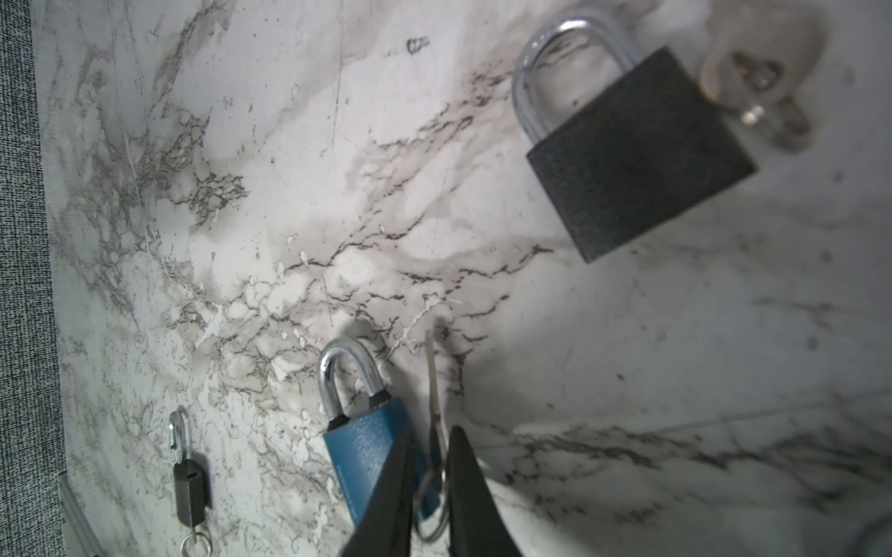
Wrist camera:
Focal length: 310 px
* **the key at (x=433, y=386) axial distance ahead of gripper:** 0.6in
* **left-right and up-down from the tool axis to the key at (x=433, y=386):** Right by 0.0in and up by 0.3in
